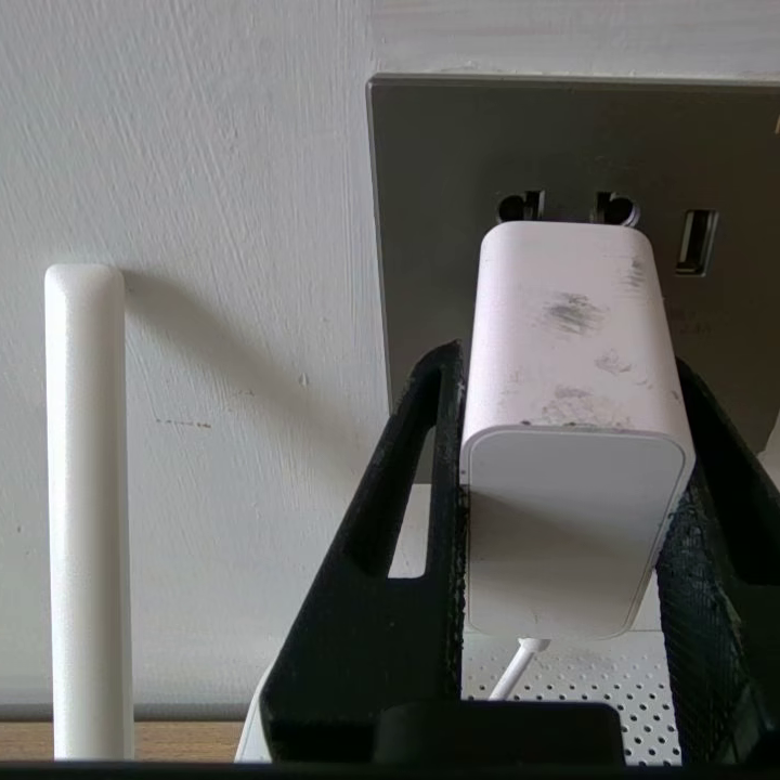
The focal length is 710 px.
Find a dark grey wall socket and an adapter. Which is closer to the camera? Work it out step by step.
Dark grey wall socket: at (771, 281), depth ≈ 13.9 cm
Adapter: at (571, 424), depth ≈ 9.0 cm
Comparison: 9.0 < 13.9
Closer to the camera: adapter
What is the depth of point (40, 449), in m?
0.170
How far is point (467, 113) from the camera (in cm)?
12.0
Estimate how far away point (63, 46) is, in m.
0.121
